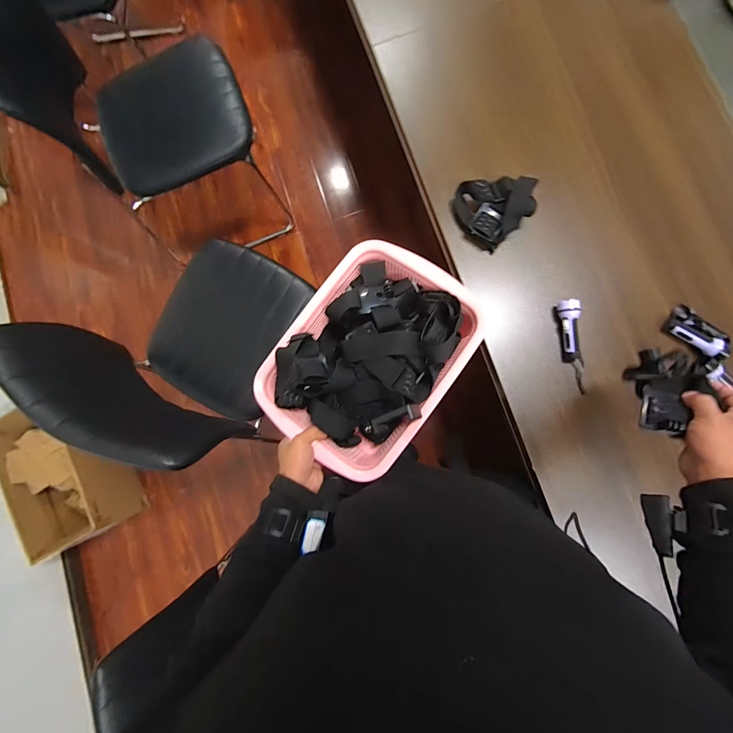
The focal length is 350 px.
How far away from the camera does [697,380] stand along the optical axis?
45.3cm

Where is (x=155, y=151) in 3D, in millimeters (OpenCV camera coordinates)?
(-629, -640, 1048)

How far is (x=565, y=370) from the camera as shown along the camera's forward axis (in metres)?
0.625

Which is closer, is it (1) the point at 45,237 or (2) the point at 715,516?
(2) the point at 715,516

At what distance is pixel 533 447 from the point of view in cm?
61.7

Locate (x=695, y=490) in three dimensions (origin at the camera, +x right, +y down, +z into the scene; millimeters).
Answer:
(383, 144, 409)

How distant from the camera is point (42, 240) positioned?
1.399 metres

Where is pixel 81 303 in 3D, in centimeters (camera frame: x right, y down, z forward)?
(-111.2, -24.8, 137.3)

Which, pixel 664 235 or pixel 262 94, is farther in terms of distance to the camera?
pixel 262 94

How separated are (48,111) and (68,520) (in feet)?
3.864

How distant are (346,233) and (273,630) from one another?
4.108 ft

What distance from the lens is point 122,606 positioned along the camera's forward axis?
1235 mm

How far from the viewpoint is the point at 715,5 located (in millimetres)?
680

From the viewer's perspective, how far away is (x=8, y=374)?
59.9 centimetres

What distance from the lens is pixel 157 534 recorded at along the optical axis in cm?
127.5

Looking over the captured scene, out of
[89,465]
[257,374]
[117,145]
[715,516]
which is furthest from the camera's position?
[89,465]

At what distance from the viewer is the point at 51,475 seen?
3.801 ft

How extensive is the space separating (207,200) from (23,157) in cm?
81.1

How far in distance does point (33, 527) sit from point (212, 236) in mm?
1142

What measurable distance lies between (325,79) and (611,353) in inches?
64.12

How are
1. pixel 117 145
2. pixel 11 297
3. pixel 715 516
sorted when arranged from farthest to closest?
pixel 11 297
pixel 117 145
pixel 715 516

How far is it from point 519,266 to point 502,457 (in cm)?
38.3

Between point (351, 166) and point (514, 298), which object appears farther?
point (351, 166)
